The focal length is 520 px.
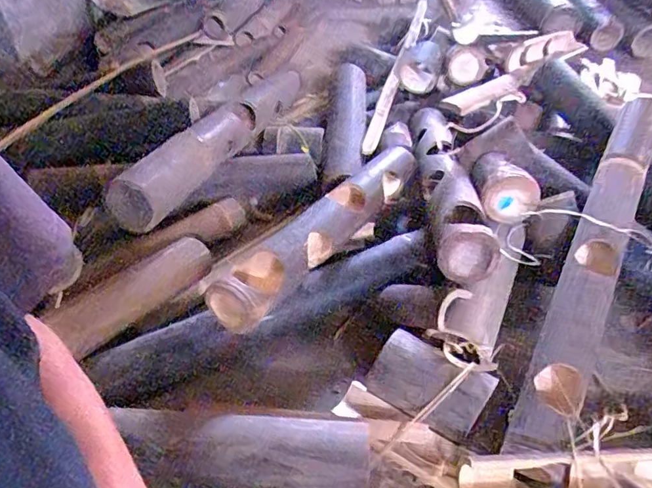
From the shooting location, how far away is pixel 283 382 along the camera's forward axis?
2.205ft

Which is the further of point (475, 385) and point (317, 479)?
point (475, 385)

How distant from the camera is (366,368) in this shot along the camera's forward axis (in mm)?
674

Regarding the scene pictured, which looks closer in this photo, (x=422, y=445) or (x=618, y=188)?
(x=422, y=445)

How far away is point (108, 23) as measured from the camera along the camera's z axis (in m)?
1.158

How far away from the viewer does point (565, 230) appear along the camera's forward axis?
0.709m

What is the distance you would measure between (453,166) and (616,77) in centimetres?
66.7

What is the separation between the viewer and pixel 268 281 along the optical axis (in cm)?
68.8

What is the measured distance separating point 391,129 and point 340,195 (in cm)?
27.5

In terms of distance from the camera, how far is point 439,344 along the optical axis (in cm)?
61.9

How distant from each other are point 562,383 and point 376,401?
0.684ft

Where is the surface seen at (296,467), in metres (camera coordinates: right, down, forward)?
(-0.029, 0.219, 0.509)

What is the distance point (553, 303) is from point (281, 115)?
0.626 metres

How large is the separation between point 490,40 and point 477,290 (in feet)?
2.487

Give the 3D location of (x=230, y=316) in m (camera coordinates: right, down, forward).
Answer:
(-0.112, 0.085, 0.604)

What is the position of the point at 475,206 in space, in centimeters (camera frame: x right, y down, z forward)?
(21.8, -5.5, 76.0)

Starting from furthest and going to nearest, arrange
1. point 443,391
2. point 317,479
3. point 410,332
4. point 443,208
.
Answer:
point 443,208 > point 410,332 > point 443,391 > point 317,479

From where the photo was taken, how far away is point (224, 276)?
1.982ft

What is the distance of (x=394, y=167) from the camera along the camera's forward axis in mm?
893

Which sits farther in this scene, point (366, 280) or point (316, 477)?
point (366, 280)

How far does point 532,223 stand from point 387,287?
0.711 feet

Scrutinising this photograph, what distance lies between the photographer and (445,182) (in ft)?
2.642

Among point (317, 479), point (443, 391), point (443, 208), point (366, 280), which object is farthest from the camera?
point (443, 208)
